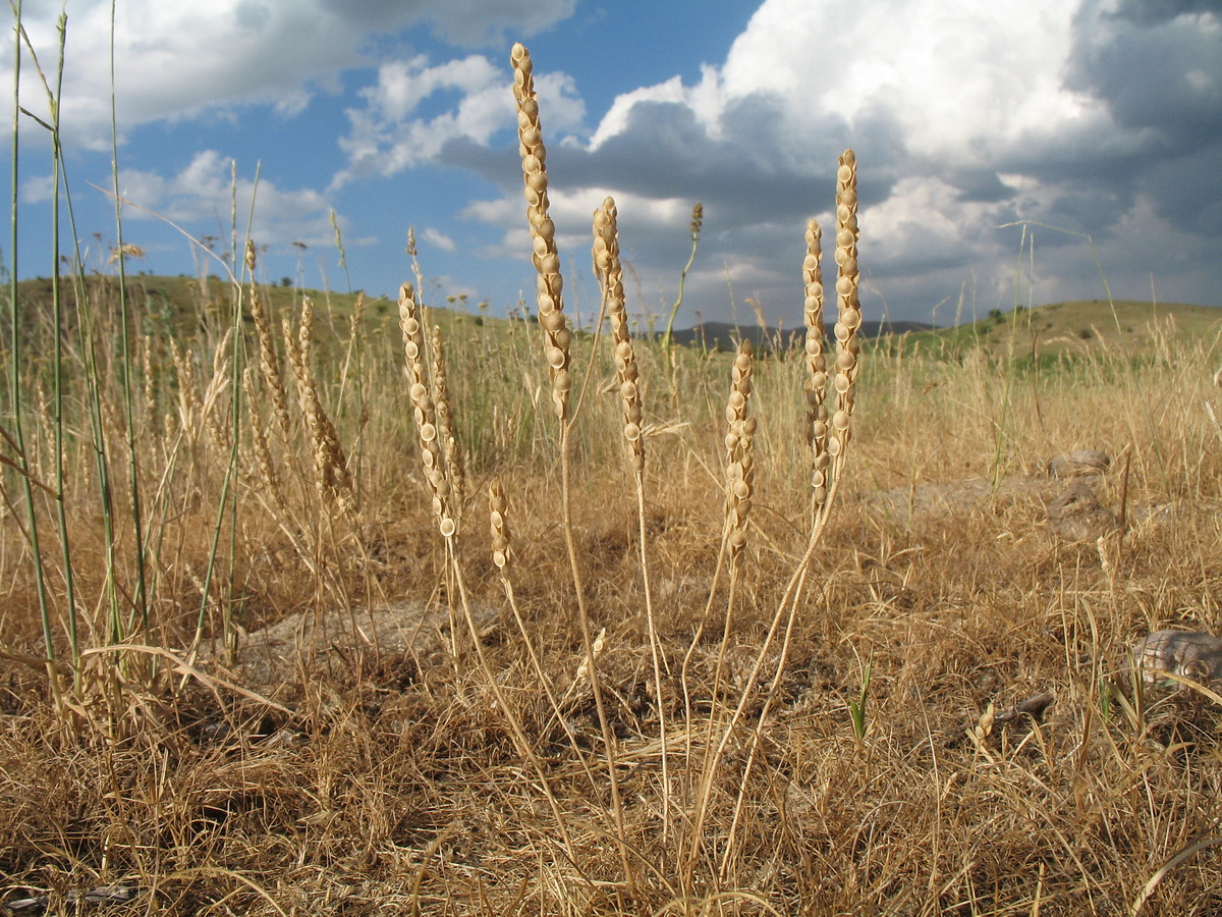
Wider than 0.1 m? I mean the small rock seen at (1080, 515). no
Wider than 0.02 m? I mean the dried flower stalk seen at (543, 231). no
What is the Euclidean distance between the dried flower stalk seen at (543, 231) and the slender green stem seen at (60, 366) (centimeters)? Just about 31.8 cm.
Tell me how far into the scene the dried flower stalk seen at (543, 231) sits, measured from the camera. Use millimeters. 269 mm, roughly.
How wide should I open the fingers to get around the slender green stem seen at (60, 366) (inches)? About 0.1 in.
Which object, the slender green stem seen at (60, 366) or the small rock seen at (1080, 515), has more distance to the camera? The small rock, it's more distant.
